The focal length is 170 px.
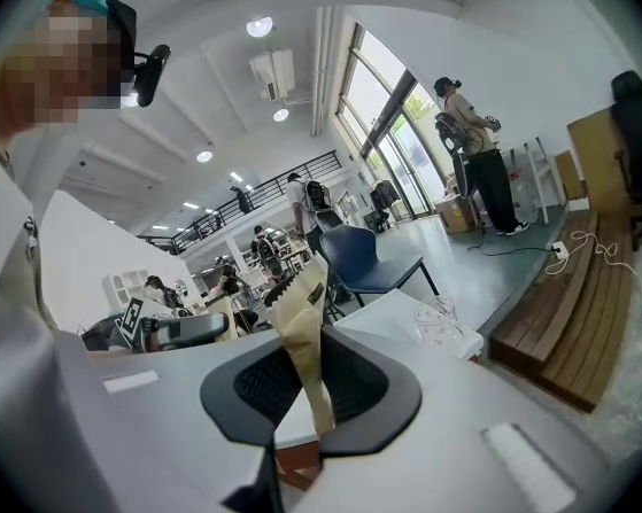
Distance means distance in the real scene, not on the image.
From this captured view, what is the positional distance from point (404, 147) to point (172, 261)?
6578mm

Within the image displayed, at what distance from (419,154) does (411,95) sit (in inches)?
46.64

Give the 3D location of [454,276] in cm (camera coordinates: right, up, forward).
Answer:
(114.8, -18.5, 129.8)

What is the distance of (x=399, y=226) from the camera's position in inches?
176.21

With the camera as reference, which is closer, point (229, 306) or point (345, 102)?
point (229, 306)

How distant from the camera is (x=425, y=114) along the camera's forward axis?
223.1 cm

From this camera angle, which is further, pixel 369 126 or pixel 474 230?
pixel 369 126

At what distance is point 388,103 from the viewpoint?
2.748 metres

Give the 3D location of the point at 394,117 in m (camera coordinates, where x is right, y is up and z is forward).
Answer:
(1.607, 2.973, 2.939)

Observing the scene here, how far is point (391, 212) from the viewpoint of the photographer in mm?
5064

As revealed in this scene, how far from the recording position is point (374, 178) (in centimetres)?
501.3

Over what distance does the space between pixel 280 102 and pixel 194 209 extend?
5.778 m

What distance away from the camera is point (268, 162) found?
6.042 metres

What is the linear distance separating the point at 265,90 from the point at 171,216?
6.836 metres

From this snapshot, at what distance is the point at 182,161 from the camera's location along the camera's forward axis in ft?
16.448

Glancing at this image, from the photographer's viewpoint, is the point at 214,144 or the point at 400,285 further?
the point at 214,144

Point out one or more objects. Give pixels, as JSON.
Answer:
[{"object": "tan paper packet", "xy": [300, 318]}]

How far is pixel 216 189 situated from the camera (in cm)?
645.5
